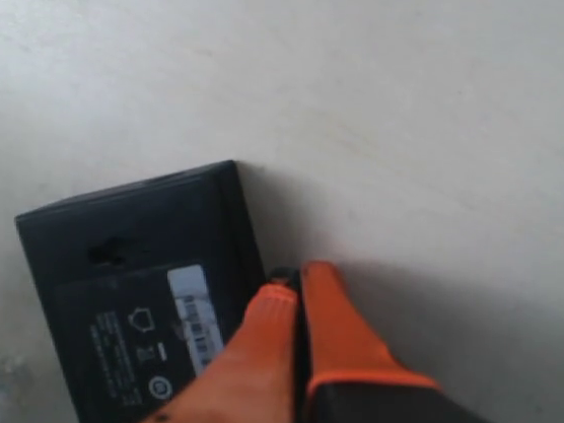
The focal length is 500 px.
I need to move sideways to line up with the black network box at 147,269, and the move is 3.6 cm to the left.
